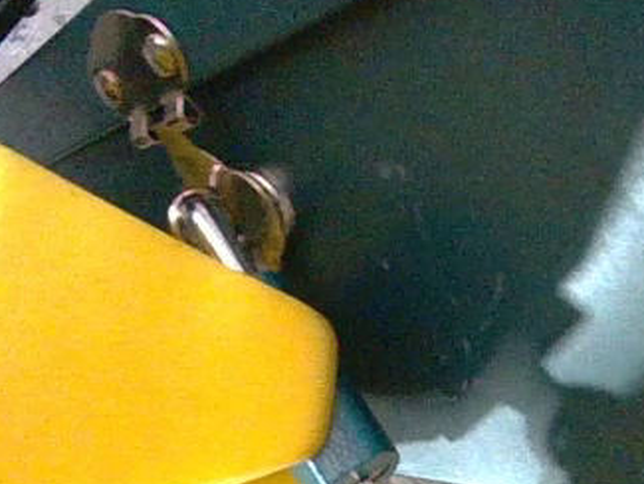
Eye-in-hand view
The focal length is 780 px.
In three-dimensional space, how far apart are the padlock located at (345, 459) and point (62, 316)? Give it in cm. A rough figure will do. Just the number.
3

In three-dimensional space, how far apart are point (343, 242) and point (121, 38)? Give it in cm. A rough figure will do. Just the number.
4

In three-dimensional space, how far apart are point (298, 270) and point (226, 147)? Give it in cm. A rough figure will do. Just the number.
2

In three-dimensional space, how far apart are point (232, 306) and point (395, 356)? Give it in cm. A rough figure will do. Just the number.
3

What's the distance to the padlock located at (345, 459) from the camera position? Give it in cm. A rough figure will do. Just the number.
8

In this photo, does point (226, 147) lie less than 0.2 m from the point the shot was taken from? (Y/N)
Y

